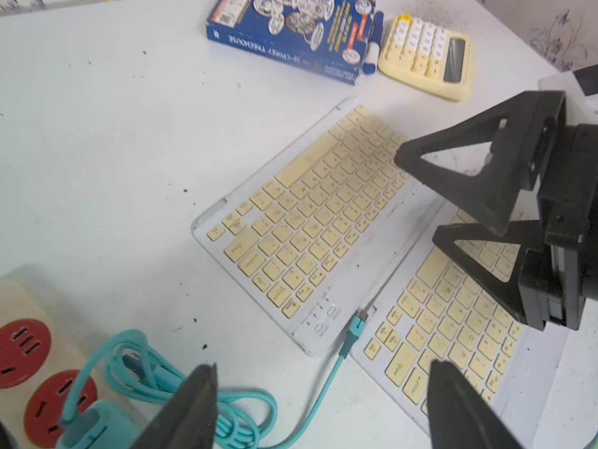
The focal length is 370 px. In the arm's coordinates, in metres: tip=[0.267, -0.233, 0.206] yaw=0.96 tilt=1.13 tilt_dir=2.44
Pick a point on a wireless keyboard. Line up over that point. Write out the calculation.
Wireless keyboard: pixel (313, 232)
Where the gripper would land: (274, 439)
Error right in the image ≈ 0.023 m
Error up in the image ≈ 0.148 m
Image right, in the arm's axes = (cos(yaw), sin(yaw)) = (cos(0.96), sin(0.96)) = (0.574, 0.819)
Image up, in the arm's axes = (-sin(yaw), cos(yaw)) = (-0.819, 0.574)
Move = error right × image right + error up × image up = 0.023 × (0.574, 0.819) + 0.148 × (-0.819, 0.574) = (-0.108, 0.104) m
Target = tip + move = (0.267, -0.233) + (-0.108, 0.104) = (0.159, -0.129) m
Distance to move = √((-0.108)² + 0.104²) = 0.150 m
Lined up already (within 0.02 m)? 0.150 ≥ 0.02, so no
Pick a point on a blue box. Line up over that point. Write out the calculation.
Blue box: pixel (306, 26)
Where the gripper would land: (274, 439)
Error right in the image ≈ 0.004 m
Error up in the image ≈ 0.409 m
Image right, in the arm's axes = (cos(yaw), sin(yaw)) = (cos(0.96), sin(0.96)) = (0.574, 0.819)
Image up, in the arm's axes = (-sin(yaw), cos(yaw)) = (-0.819, 0.574)
Move = error right × image right + error up × image up = 0.004 × (0.574, 0.819) + 0.409 × (-0.819, 0.574) = (-0.333, 0.238) m
Target = tip + move = (0.267, -0.233) + (-0.333, 0.238) = (-0.066, 0.005) m
Distance to move = √((-0.333)² + 0.238²) = 0.409 m
Lined up already (within 0.02 m)? 0.409 ≥ 0.02, so no
